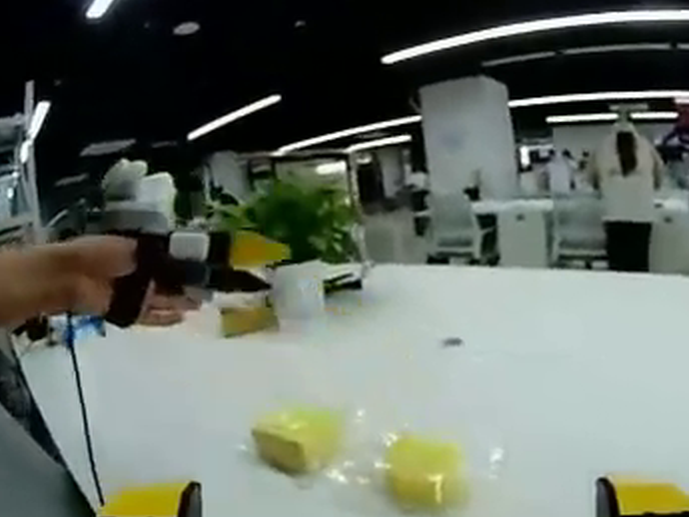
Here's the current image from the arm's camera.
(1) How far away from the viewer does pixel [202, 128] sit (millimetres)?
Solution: 5600 millimetres
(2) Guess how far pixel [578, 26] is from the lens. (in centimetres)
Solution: 370.3 centimetres
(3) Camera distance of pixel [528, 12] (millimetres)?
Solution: 3224 millimetres
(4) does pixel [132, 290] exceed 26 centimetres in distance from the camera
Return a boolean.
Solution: true
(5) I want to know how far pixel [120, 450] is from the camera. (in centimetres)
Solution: 48.6 centimetres
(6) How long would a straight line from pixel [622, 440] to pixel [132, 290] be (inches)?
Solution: 20.0 inches
